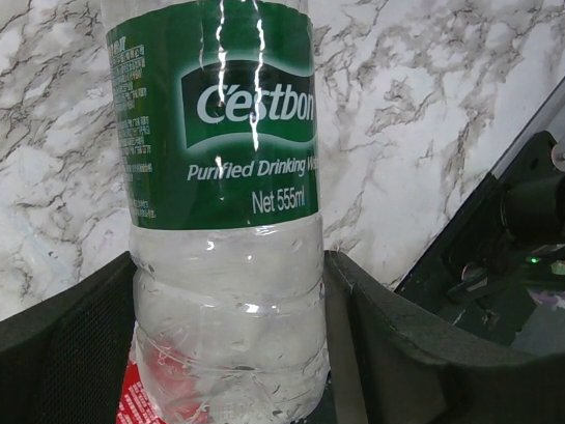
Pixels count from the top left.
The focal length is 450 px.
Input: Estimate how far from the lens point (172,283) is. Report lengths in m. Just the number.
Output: 0.117
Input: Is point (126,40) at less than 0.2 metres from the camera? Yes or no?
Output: yes
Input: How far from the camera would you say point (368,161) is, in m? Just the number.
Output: 0.398
